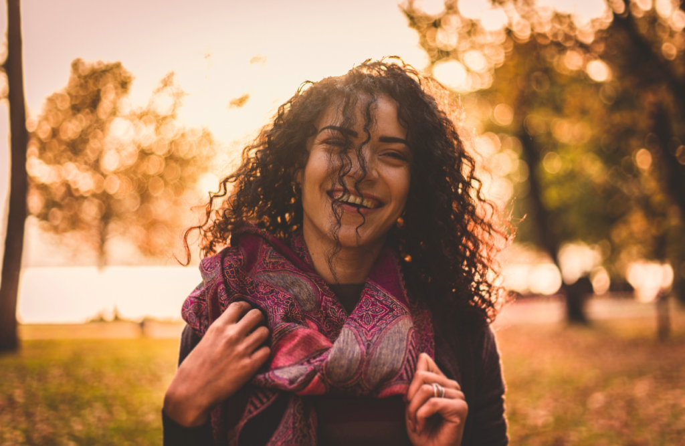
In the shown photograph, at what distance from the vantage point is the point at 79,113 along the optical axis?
8031mm

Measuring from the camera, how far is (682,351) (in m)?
12.1

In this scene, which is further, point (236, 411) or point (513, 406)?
point (513, 406)

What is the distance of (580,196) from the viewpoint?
775 inches

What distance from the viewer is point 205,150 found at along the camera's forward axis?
562 centimetres

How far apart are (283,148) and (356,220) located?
47cm

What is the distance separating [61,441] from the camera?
474cm

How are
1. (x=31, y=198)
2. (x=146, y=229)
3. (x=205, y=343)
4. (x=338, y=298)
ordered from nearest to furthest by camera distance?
1. (x=205, y=343)
2. (x=338, y=298)
3. (x=31, y=198)
4. (x=146, y=229)

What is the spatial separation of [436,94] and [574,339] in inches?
591

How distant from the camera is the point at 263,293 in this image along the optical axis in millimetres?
1819

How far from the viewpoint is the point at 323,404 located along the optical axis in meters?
1.72

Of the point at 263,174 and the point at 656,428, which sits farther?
the point at 656,428

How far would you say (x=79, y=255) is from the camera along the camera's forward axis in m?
20.5

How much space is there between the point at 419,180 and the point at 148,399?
6.23 m

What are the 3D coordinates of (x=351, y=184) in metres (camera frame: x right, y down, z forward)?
(0.03, -0.14, 1.75)

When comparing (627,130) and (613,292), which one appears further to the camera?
(613,292)

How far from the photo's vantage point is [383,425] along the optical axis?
1697 millimetres

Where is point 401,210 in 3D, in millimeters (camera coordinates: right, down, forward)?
(234, -48, 1896)

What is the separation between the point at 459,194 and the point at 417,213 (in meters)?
0.21

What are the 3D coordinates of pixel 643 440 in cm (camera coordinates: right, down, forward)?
(406, 295, 648)

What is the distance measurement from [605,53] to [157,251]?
15.9 meters

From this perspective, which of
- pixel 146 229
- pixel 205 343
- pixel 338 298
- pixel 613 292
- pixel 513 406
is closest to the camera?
pixel 205 343

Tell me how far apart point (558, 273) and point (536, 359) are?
7.57 metres
